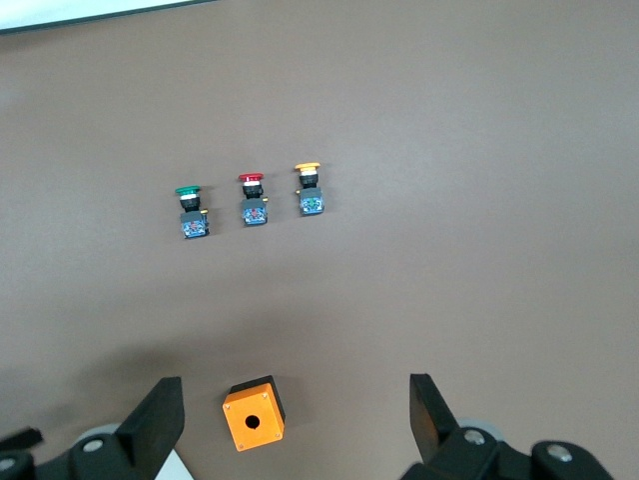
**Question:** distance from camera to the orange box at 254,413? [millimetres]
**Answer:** 577 millimetres

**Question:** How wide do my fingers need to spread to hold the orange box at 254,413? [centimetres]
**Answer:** 8.4 centimetres

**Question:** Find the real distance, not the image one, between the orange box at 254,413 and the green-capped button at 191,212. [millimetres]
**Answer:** 316 millimetres

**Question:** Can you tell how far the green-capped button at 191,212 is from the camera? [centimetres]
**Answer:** 58.4 centimetres

